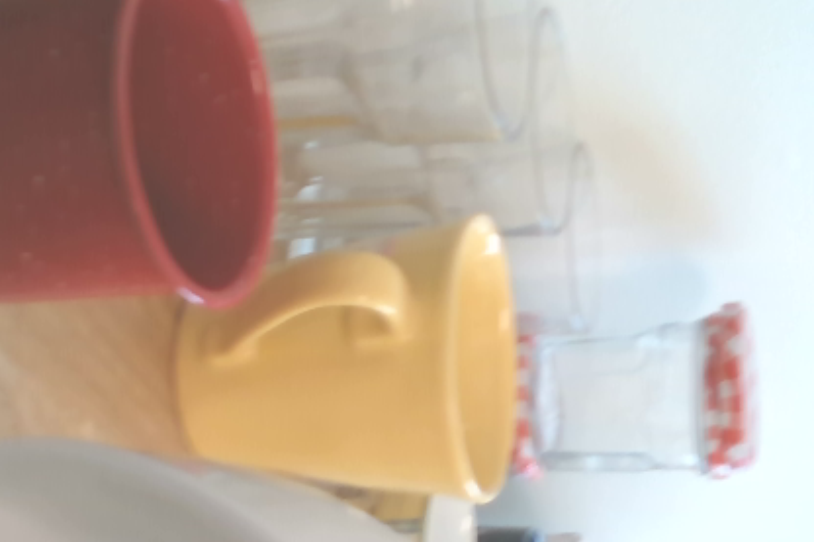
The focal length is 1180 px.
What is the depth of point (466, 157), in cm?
43.0
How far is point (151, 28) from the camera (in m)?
0.324
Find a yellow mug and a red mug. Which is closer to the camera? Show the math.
Yellow mug: pixel (355, 368), depth ≈ 40.4 cm
Red mug: pixel (77, 139), depth ≈ 27.1 cm
Compare the depths: 27.1 < 40.4
Answer: red mug
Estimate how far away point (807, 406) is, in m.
0.656
